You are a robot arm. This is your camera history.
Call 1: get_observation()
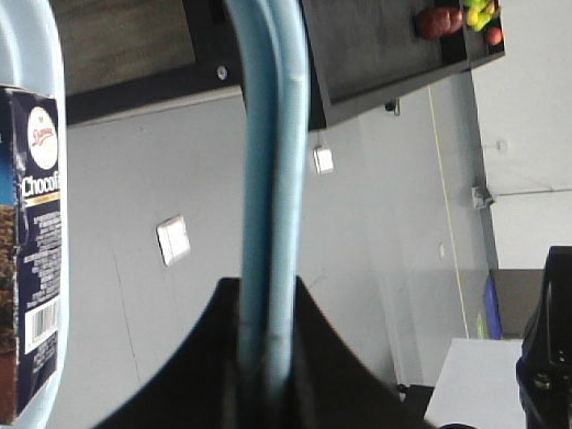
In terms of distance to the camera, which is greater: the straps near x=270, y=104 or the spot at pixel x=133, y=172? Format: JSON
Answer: {"result": "spot at pixel x=133, y=172"}
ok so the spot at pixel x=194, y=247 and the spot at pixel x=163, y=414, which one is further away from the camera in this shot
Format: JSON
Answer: {"result": "spot at pixel x=194, y=247"}
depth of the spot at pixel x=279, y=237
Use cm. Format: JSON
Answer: {"result_cm": 8.7}
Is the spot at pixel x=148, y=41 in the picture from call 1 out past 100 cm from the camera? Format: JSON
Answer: {"result": false}
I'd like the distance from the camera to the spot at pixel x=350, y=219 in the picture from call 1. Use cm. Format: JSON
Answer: {"result_cm": 311.8}
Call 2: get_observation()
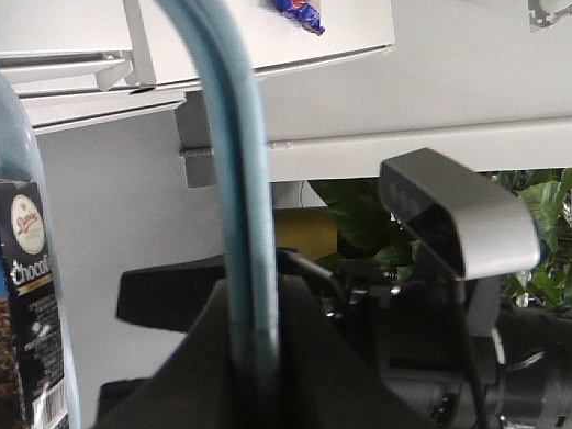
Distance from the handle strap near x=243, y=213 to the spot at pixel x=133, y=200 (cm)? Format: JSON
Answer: {"result_cm": 140.0}
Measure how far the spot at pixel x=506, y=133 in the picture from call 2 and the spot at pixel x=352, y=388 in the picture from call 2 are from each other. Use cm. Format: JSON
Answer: {"result_cm": 125.8}
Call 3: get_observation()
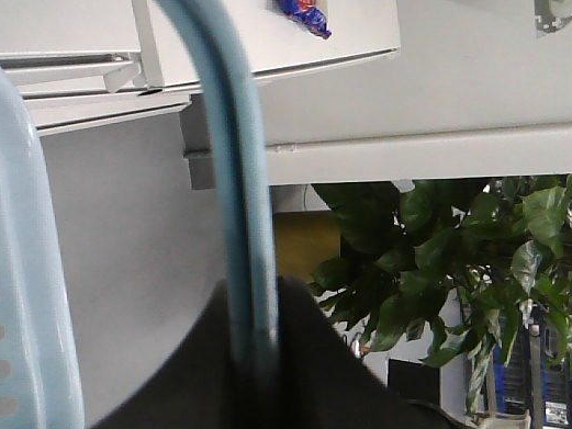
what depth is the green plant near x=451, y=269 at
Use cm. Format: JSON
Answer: {"result_cm": 160.0}
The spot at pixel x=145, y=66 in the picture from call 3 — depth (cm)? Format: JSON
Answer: {"result_cm": 41.9}
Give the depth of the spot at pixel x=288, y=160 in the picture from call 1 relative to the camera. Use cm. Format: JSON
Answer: {"result_cm": 8.6}
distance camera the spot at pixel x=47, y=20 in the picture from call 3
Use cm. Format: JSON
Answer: {"result_cm": 32.9}
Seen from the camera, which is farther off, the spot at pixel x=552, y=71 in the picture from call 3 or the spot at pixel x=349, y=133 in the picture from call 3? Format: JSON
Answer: {"result": "spot at pixel x=349, y=133 in the picture from call 3"}
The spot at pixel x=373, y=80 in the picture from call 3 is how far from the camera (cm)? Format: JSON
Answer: {"result_cm": 131.7}
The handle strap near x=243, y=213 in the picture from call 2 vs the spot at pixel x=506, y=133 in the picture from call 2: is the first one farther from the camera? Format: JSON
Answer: {"result": false}
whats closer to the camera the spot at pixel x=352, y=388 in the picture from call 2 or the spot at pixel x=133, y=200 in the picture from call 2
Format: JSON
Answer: {"result": "spot at pixel x=352, y=388 in the picture from call 2"}
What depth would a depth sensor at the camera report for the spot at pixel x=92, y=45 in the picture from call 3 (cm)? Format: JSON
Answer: {"result_cm": 36.4}
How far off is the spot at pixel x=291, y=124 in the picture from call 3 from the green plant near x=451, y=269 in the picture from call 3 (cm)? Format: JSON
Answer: {"result_cm": 62.4}
